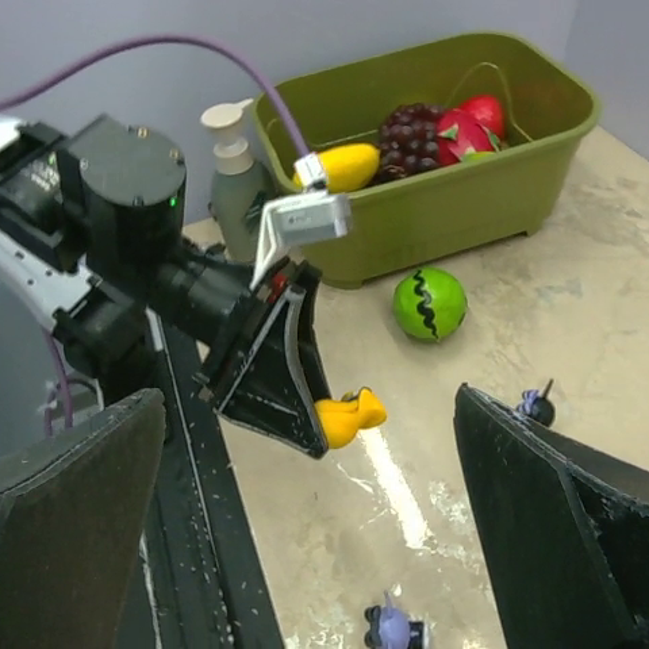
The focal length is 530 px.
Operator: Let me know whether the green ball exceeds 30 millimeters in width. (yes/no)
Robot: Yes
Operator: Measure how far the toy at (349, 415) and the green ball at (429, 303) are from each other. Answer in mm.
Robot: 239
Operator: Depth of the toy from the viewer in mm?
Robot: 371
